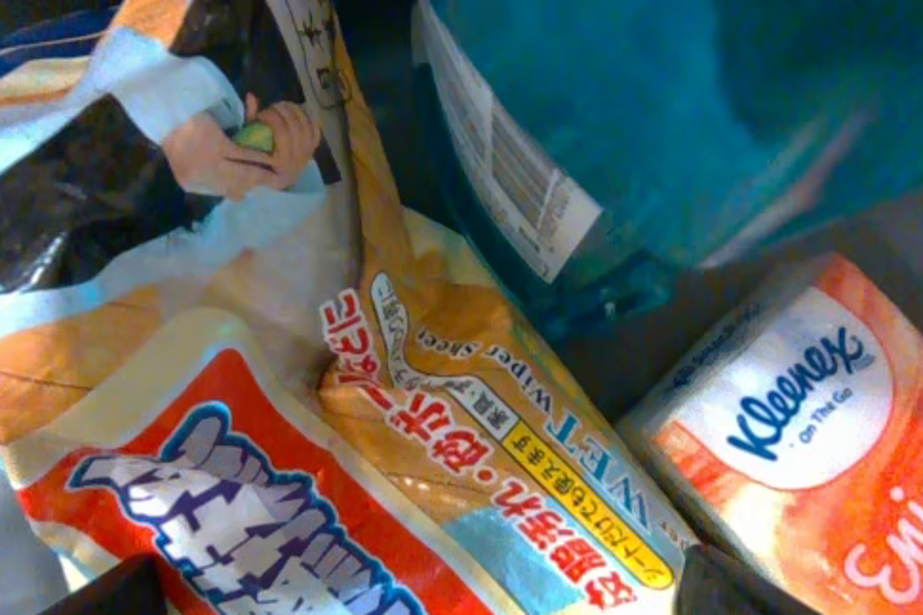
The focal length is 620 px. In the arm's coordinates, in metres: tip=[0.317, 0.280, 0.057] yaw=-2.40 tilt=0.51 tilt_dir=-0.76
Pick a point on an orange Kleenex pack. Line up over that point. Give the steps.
Orange Kleenex pack: at (851, 457)
Where the gripper would land: (425, 562)
Offset right in the image ≈ 0.071 m
Offset up in the image ≈ 0.017 m
Image right, in the arm's axes = (cos(yaw), sin(yaw)) = (cos(-2.40), sin(-2.40)) = (-0.737, -0.675)
Image up, in the arm's axes = (-sin(yaw), cos(yaw)) = (0.675, -0.737)
Move = offset right * image right + offset up * image up = 0.071 * (-0.737, -0.675) + 0.017 * (0.675, -0.737) = (-0.041, -0.060) m
Target = tip + move = (0.317, 0.280) + (-0.041, -0.060) = (0.276, 0.220) m
Distance to move = sqrt((-0.041)^2 + (-0.060)^2) = 0.073 m
Lined up to begin with (within 0.02 m)? 0.073 >= 0.02, so no
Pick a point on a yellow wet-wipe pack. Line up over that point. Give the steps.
Yellow wet-wipe pack: at (486, 515)
Where the gripper would land: (425, 562)
Offset right in the image ≈ 0.010 m
Offset up in the image ≈ 0.007 m
Image right, in the arm's axes = (cos(yaw), sin(yaw)) = (cos(-2.40), sin(-2.40)) = (-0.737, -0.675)
Image up, in the arm's axes = (-sin(yaw), cos(yaw)) = (0.675, -0.737)
Move = offset right * image right + offset up * image up = 0.010 * (-0.737, -0.675) + 0.007 * (0.675, -0.737) = (-0.003, -0.012) m
Target = tip + move = (0.317, 0.280) + (-0.003, -0.012) = (0.314, 0.268) m
Distance to move = sqrt((-0.003)^2 + (-0.012)^2) = 0.012 m
Lined up to begin with (within 0.02 m)? 0.012 < 0.02, so yes
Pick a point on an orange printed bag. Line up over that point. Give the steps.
Orange printed bag: at (71, 191)
Where the gripper would land: (425, 562)
Offset right in the image ≈ -0.037 m
Offset up in the image ≈ 0.049 m
Image right, in the arm's axes = (cos(yaw), sin(yaw)) = (cos(-2.40), sin(-2.40)) = (-0.737, -0.675)
Image up, in the arm's axes = (-sin(yaw), cos(yaw)) = (0.675, -0.737)
Move = offset right * image right + offset up * image up = -0.037 * (-0.737, -0.675) + 0.049 * (0.675, -0.737) = (0.060, -0.011) m
Target = tip + move = (0.317, 0.280) + (0.060, -0.011) = (0.377, 0.269) m
Distance to move = sqrt(0.060^2 + (-0.011)^2) = 0.061 m
Lined up to begin with (within 0.02 m)? 0.061 >= 0.02, so no
